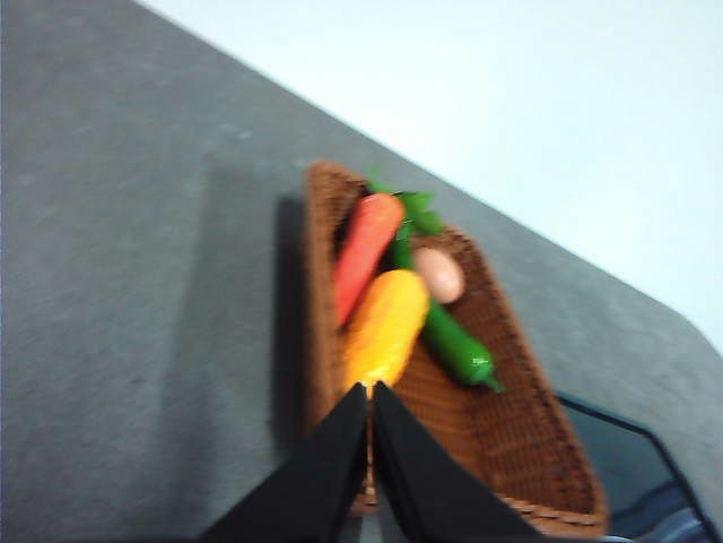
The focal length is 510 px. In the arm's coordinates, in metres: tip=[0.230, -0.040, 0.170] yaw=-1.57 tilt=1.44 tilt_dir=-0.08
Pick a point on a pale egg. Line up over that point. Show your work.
Pale egg: pixel (440, 275)
Spot straight below the gripper: below the image
Error right in the image: about 0.125 m
Error up in the image: about 0.302 m
Image right, in the arm's axes = (cos(yaw), sin(yaw)) = (cos(-1.57), sin(-1.57)) = (0.001, -1.000)
Image up, in the arm's axes = (-sin(yaw), cos(yaw)) = (1.000, 0.001)
Move = error right * image right + error up * image up = 0.125 * (0.001, -1.000) + 0.302 * (1.000, 0.001) = (0.302, -0.125) m
Target = tip + move = (0.230, -0.040) + (0.302, -0.125) = (0.532, -0.165) m
Distance to move = sqrt(0.302^2 + (-0.125)^2) = 0.327 m
Already lined up (within 0.02 m)? 0.327 >= 0.02, so no
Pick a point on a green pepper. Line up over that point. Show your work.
Green pepper: pixel (454, 343)
Spot straight below the gripper: below the image
Error right in the image: about 0.137 m
Error up in the image: about 0.225 m
Image right, in the arm's axes = (cos(yaw), sin(yaw)) = (cos(-1.57), sin(-1.57)) = (0.001, -1.000)
Image up, in the arm's axes = (-sin(yaw), cos(yaw)) = (1.000, 0.001)
Move = error right * image right + error up * image up = 0.137 * (0.001, -1.000) + 0.225 * (1.000, 0.001) = (0.225, -0.137) m
Target = tip + move = (0.230, -0.040) + (0.225, -0.137) = (0.455, -0.177) m
Distance to move = sqrt(0.225^2 + (-0.137)^2) = 0.263 m
Already lined up (within 0.02 m)? 0.263 >= 0.02, so no
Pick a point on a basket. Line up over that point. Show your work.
Basket: pixel (514, 442)
Spot straight below the gripper: below the image
Error right in the image: about 0.187 m
Error up in the image: about 0.162 m
Image right, in the arm's axes = (cos(yaw), sin(yaw)) = (cos(-1.57), sin(-1.57)) = (0.001, -1.000)
Image up, in the arm's axes = (-sin(yaw), cos(yaw)) = (1.000, 0.001)
Move = error right * image right + error up * image up = 0.187 * (0.001, -1.000) + 0.162 * (1.000, 0.001) = (0.162, -0.187) m
Target = tip + move = (0.230, -0.040) + (0.162, -0.187) = (0.392, -0.227) m
Distance to move = sqrt(0.162^2 + (-0.187)^2) = 0.247 m
Already lined up (within 0.02 m)? 0.247 >= 0.02, so no
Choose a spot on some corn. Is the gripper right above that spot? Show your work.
Corn: pixel (386, 328)
Spot straight below the gripper: below the image
Error right in the image: about 0.063 m
Error up in the image: about 0.172 m
Image right, in the arm's axes = (cos(yaw), sin(yaw)) = (cos(-1.57), sin(-1.57)) = (0.001, -1.000)
Image up, in the arm's axes = (-sin(yaw), cos(yaw)) = (1.000, 0.001)
Move = error right * image right + error up * image up = 0.063 * (0.001, -1.000) + 0.172 * (1.000, 0.001) = (0.172, -0.063) m
Target = tip + move = (0.230, -0.040) + (0.172, -0.063) = (0.402, -0.103) m
Distance to move = sqrt(0.172^2 + (-0.063)^2) = 0.183 m
Lined up (within 0.02 m)? 0.183 >= 0.02, so no
